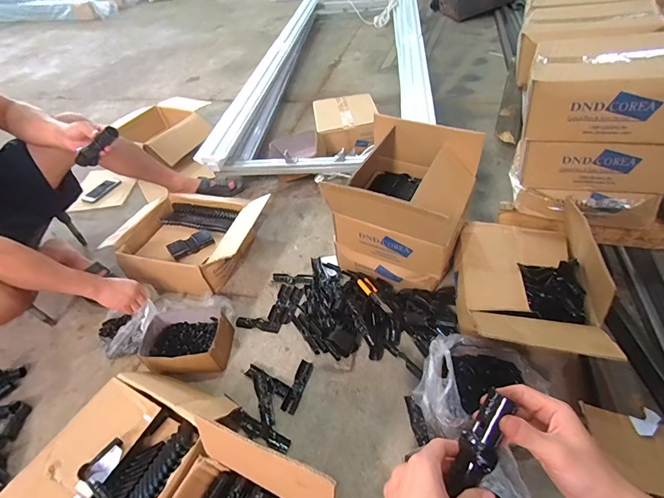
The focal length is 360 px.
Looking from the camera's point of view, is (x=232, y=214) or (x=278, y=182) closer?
(x=232, y=214)

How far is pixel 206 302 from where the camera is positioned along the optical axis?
3.396 ft

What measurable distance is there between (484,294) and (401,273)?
223 millimetres

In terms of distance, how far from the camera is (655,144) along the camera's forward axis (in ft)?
2.335

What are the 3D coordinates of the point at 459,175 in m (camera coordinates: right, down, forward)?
(0.340, -0.197, 0.940)

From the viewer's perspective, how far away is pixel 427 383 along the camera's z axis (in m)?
0.781

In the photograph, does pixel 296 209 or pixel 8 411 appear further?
pixel 296 209

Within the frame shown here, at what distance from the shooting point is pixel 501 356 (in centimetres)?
81.9

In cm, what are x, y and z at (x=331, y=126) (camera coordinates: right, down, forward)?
(0.0, -51.9, 151.8)

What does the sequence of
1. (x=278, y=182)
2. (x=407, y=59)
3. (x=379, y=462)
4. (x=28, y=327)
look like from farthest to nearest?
1. (x=407, y=59)
2. (x=278, y=182)
3. (x=28, y=327)
4. (x=379, y=462)

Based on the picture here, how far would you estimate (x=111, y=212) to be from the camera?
156.5cm

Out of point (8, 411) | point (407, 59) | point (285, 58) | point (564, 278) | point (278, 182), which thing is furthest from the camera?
point (285, 58)

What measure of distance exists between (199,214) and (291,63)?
4.239 ft

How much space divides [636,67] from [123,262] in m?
1.394

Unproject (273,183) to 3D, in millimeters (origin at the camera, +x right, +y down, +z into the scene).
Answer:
(-238, -270, 1488)

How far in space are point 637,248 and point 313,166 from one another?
40.31 inches

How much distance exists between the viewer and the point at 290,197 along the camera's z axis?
1.434m

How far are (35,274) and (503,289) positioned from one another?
1120 millimetres

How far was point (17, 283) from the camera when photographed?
0.876 meters

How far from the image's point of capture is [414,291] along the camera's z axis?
0.975 meters

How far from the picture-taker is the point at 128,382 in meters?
0.826

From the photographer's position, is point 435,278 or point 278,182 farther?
point 278,182

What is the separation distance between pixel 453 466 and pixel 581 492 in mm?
119
